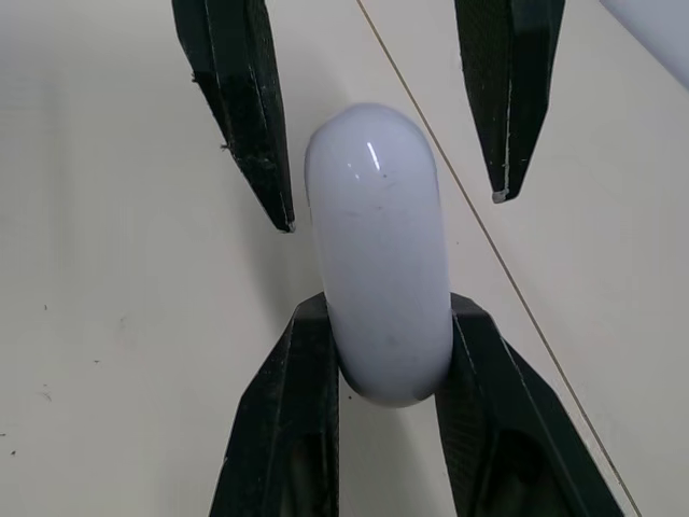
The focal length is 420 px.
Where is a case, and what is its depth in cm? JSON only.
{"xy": [378, 260], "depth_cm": 6.5}
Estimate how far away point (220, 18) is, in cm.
7.4
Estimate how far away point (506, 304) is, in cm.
20.8
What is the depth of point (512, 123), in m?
0.08
